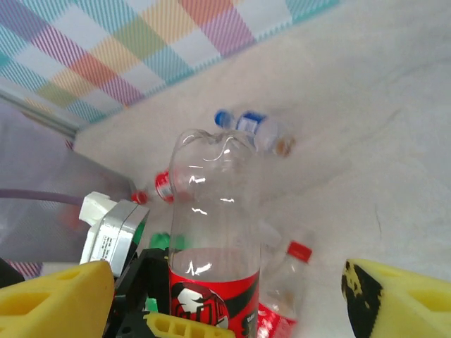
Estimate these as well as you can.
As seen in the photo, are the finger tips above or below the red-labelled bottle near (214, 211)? Below
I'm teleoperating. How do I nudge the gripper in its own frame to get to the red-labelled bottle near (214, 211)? 7 millimetres to the left, 39 millimetres down, 92 millimetres forward
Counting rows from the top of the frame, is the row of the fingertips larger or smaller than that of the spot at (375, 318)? Smaller
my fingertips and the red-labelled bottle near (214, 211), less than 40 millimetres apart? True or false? False
